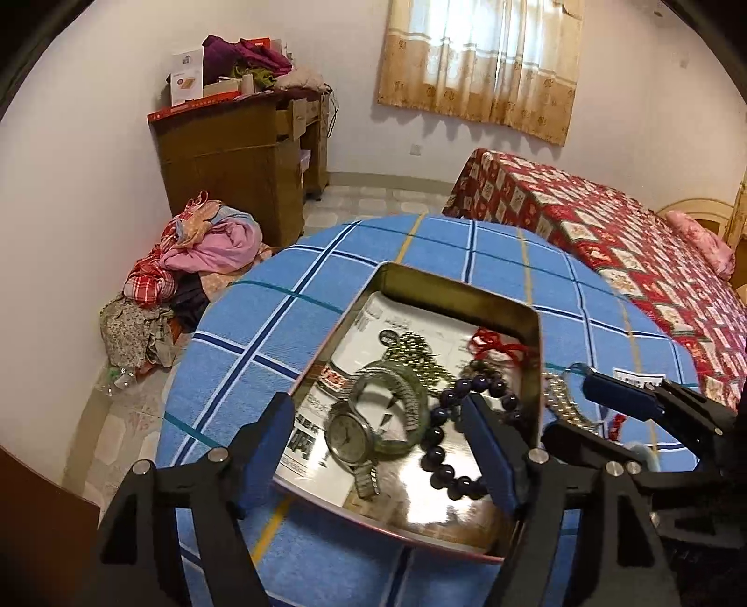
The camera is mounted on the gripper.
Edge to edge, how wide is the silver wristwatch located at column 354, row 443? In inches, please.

2.1

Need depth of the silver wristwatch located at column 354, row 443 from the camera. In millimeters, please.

160

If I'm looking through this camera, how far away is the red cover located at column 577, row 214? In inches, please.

23.0

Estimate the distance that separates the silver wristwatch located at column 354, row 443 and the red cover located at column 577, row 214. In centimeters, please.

77.5

